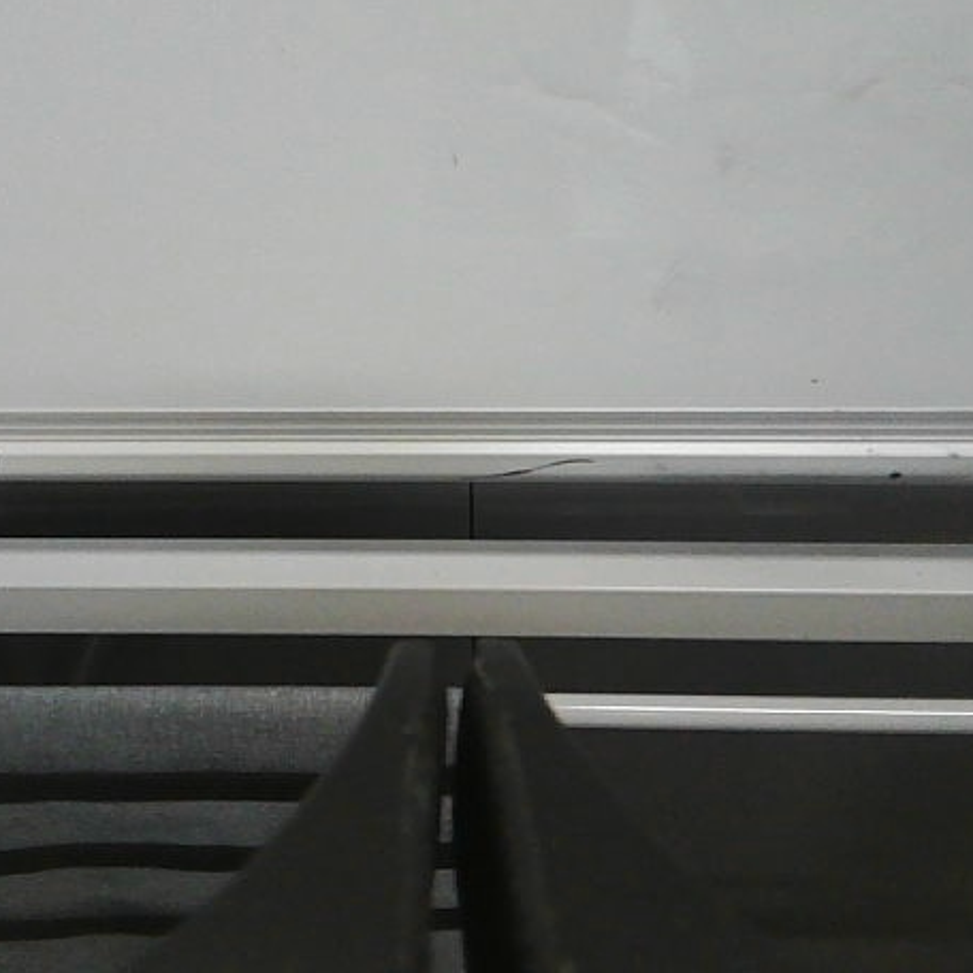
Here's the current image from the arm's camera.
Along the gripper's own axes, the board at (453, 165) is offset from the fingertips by 0 in right, 2 in up and 5 in forward.
